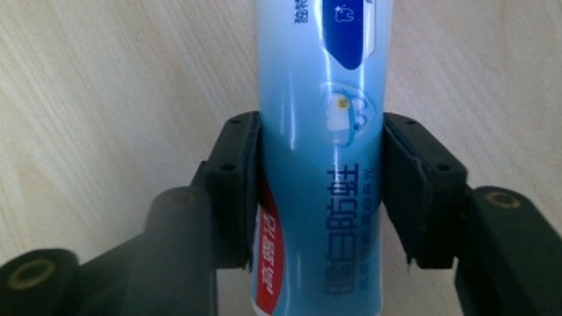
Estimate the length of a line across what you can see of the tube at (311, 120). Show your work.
Actual size ≈ 2.8 cm
Edge pixels: (262, 120), (382, 120)
Apparent size = 382 - 262 = 120 px
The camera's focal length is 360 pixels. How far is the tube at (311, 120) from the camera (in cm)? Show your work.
Distance from the camera = focal length × actual size / apparent size = 360 × 2.8 / 120 = 8.4 cm
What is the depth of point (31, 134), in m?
0.126
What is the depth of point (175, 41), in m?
0.124
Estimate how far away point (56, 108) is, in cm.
12.6
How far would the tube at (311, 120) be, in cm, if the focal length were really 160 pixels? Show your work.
Distance from the camera = focal length × actual size / apparent size = 160 × 2.8 / 120 = 3.7 cm
